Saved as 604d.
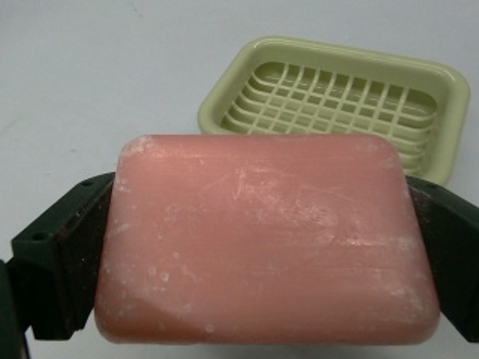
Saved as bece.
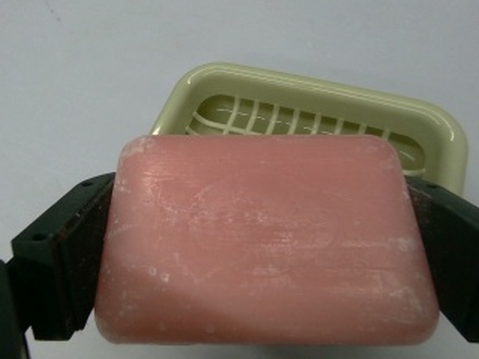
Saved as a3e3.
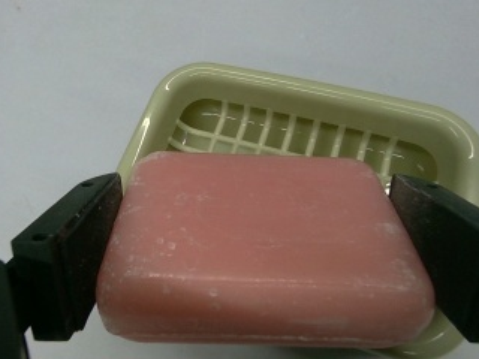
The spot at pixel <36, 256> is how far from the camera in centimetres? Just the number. 6.1
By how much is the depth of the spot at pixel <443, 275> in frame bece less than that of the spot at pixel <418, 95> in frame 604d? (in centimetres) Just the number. 10.0
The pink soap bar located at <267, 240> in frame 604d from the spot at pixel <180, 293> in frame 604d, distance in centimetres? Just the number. 2.2
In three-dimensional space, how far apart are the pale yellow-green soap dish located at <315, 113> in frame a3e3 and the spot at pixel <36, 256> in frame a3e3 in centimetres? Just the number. 10.6
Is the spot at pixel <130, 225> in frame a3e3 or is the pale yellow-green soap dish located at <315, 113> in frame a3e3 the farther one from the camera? pale yellow-green soap dish located at <315, 113> in frame a3e3
